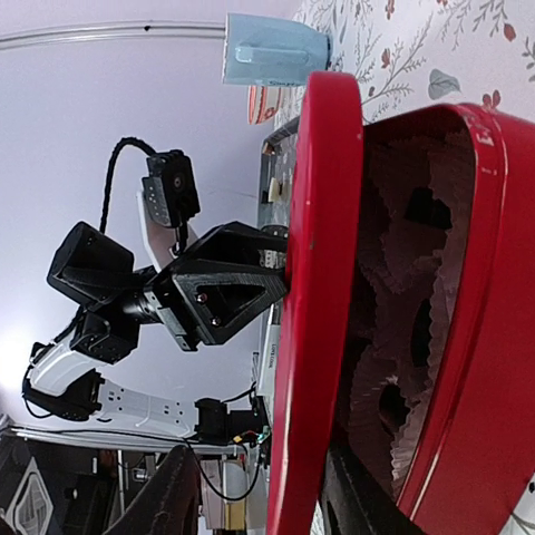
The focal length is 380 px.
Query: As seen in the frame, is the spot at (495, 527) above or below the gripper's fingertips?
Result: In the frame, the spot at (495, 527) is below the gripper's fingertips.
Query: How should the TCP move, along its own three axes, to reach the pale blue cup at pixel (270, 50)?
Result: It's 1.6 centimeters right, 13.6 centimeters up and 32.3 centimeters forward in the gripper's frame.
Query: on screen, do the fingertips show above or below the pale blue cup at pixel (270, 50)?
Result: The fingertips appear below the pale blue cup at pixel (270, 50) in the photo.
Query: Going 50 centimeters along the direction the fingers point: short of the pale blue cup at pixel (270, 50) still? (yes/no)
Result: no
